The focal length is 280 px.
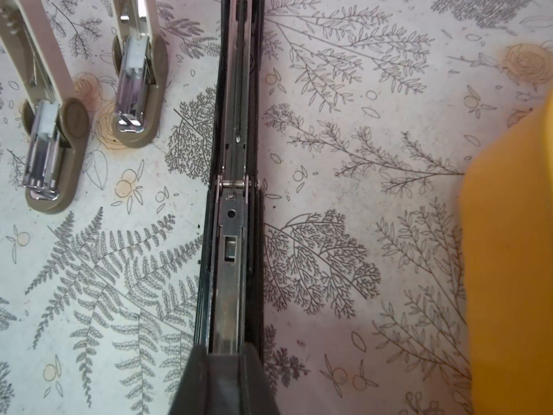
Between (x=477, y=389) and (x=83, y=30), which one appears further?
(x=83, y=30)

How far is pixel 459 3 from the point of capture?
207 mm

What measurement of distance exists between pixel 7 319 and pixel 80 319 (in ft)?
0.145

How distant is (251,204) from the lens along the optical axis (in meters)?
0.134

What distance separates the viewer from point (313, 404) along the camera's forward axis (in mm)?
140

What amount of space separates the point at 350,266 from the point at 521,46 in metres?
0.168

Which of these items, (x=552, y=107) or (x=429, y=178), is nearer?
(x=552, y=107)

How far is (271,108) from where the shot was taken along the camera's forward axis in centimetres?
17.8

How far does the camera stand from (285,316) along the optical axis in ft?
0.487

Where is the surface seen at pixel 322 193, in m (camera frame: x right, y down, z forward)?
(0.024, -0.008, 0.167)

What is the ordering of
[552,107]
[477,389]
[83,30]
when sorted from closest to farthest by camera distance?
[552,107]
[477,389]
[83,30]

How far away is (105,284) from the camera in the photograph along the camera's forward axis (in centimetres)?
14.4

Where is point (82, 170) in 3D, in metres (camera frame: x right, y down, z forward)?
(-0.123, -0.022, 0.159)

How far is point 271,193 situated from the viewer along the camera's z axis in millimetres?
165

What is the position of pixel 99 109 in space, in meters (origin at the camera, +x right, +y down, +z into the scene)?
(-0.120, -0.062, 0.170)

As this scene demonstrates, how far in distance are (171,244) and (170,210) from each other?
19 mm

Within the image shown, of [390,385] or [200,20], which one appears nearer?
[390,385]

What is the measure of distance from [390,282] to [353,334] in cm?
3.2

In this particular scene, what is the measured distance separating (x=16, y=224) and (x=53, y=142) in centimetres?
5.5

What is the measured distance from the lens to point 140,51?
15.7cm

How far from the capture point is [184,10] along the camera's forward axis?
19.4cm

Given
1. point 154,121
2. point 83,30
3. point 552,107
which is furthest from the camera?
point 83,30

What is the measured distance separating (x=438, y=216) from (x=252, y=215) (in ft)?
0.336
